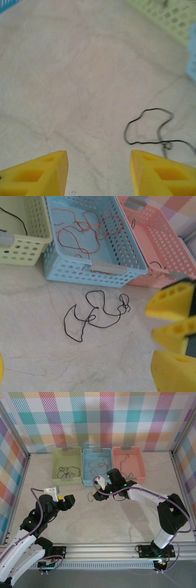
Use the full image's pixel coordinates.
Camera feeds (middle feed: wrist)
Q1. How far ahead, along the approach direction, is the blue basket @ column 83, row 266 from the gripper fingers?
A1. Approximately 0.246 m.

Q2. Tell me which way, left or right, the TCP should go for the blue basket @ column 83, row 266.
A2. Right.

